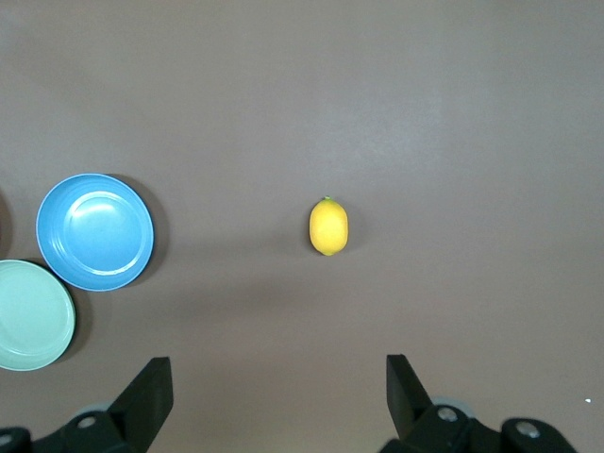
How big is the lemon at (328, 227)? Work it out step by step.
Physical size ≈ 9.1 cm
Edges: (328, 197), (328, 255)
Size in the image = 255 − 197 = 58 px
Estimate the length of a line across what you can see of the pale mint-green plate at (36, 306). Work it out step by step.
Physical size ≈ 18.6 cm
Edges: (37, 266), (37, 368)
Size in the image = 368 − 266 = 102 px
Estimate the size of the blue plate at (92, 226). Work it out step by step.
Physical size ≈ 19.8 cm
Edges: (95, 174), (95, 290)
Size in the image = 290 − 174 = 116 px
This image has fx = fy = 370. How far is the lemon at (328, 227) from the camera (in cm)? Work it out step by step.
Depth = focal length × physical size / size in the image = 370 × 9.1 / 58 = 58.1 cm
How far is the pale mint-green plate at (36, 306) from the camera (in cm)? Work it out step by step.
Depth = focal length × physical size / size in the image = 370 × 18.6 / 102 = 67.5 cm
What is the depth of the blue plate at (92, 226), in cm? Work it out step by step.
Depth = focal length × physical size / size in the image = 370 × 19.8 / 116 = 63.2 cm
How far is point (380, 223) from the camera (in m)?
0.61
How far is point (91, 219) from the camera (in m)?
0.62
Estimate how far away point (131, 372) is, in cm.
66.3
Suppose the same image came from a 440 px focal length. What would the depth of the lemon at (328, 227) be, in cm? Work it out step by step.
Depth = focal length × physical size / size in the image = 440 × 9.1 / 58 = 69.0 cm
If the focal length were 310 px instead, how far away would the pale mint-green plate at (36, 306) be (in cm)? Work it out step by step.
Depth = focal length × physical size / size in the image = 310 × 18.6 / 102 = 56.5 cm
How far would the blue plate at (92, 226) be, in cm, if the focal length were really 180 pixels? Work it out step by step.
Depth = focal length × physical size / size in the image = 180 × 19.8 / 116 = 30.7 cm
